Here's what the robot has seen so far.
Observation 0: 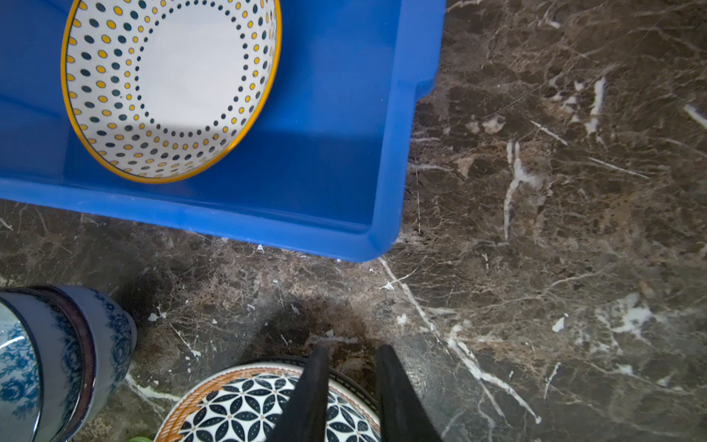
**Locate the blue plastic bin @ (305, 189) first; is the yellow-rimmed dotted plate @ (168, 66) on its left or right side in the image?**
left

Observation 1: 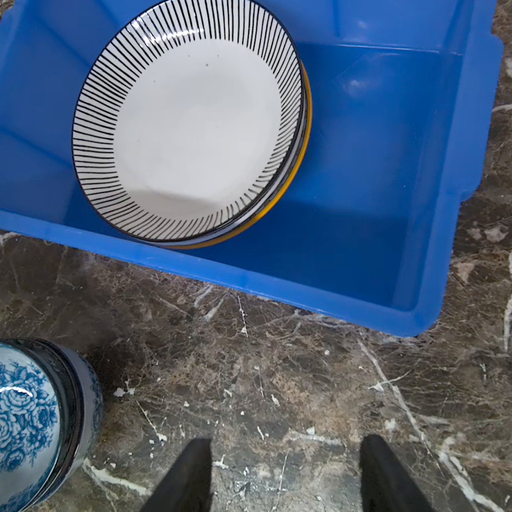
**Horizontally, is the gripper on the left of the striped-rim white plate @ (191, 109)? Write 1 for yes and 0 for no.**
0

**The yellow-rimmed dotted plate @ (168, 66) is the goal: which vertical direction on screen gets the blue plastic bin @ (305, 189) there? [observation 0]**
up

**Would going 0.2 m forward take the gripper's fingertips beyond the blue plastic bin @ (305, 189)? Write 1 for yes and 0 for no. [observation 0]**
1

